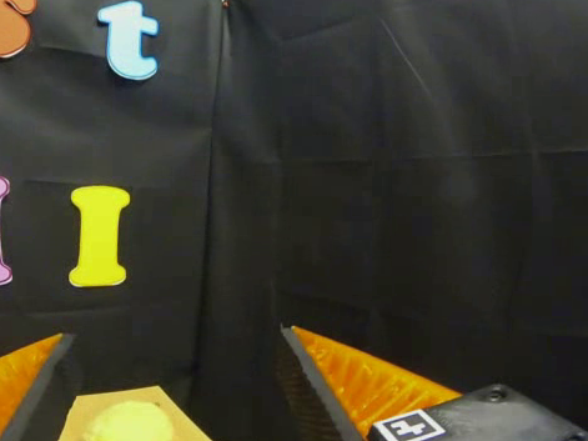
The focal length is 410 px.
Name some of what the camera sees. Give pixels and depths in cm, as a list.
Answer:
- yellow coaster (126, 434): 60.4 cm

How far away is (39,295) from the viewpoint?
91.2 centimetres

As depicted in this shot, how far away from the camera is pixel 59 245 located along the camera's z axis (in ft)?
3.079

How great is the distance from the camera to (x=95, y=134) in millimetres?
970

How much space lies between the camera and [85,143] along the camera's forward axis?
953 millimetres

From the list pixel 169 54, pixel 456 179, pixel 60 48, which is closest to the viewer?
pixel 456 179

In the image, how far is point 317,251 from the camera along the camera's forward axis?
960mm

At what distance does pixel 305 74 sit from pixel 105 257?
0.792m

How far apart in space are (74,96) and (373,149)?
789 mm

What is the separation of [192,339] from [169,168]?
663 millimetres

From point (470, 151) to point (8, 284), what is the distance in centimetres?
112.1

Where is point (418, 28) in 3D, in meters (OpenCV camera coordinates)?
(0.285, -0.419, 0.711)

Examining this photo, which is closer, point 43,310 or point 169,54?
point 43,310

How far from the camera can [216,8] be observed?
1214mm

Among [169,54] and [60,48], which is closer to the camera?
[60,48]

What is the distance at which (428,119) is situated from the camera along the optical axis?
2.401 feet

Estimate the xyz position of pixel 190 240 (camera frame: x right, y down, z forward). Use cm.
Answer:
(-32.2, 7.5, 123.3)

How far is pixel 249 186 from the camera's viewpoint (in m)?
1.146
